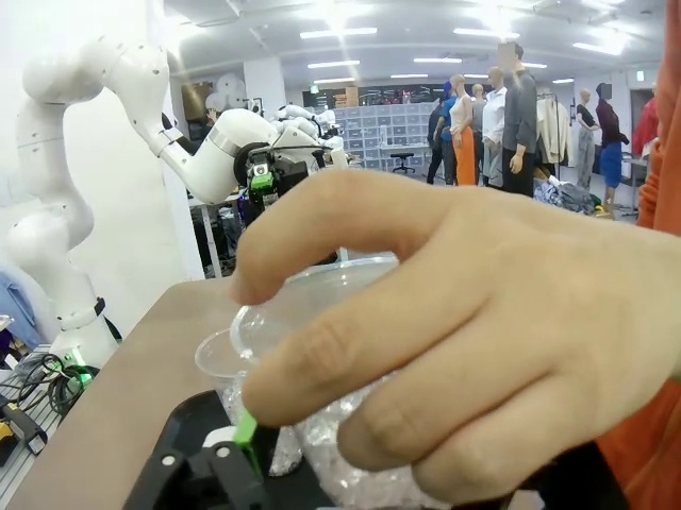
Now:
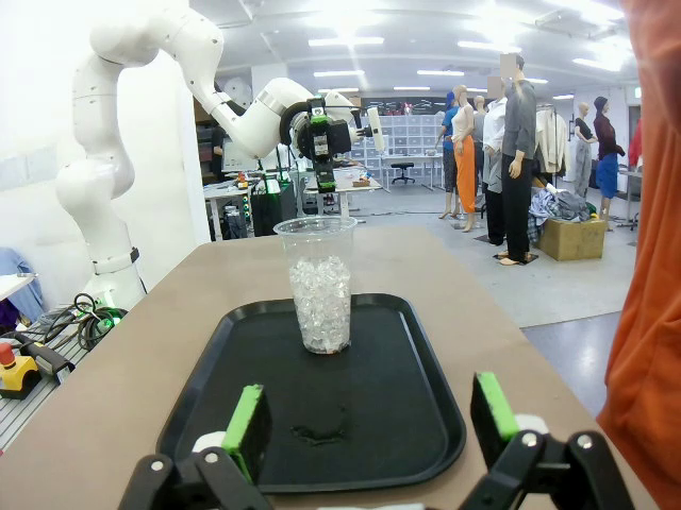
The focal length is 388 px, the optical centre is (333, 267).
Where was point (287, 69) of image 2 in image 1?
[280, 63]
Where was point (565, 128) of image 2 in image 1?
[567, 115]
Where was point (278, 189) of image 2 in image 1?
hidden
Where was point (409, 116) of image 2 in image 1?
[407, 104]
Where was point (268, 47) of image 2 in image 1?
[259, 41]
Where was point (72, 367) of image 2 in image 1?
[44, 434]
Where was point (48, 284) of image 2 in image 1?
[39, 304]
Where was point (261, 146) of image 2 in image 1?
[214, 191]
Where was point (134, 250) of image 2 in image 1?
[99, 301]
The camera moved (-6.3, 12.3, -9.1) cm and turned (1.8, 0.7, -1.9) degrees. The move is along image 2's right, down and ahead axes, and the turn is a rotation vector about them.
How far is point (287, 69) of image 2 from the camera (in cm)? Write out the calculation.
Same point in image 1: (280, 63)
Lens distortion: too large to triangulate
Estimated depth: about 506.8 cm
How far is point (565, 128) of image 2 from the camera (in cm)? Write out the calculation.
Same point in image 1: (567, 115)
Lens distortion: too large to triangulate
Estimated depth: about 377.8 cm
